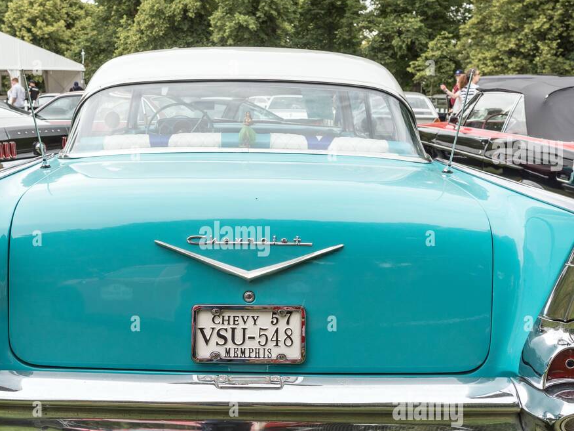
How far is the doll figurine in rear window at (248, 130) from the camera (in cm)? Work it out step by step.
Endpoints: (248, 112), (246, 147)
True size ≈ 16.0 cm
Apparent size = √((248 - 246)² + (147 - 112)²) = 35 px
Focal length ≈ 720 px
Distance = focal length · true size / apparent size = 720 · 16.0 / 35 = 329.1 cm
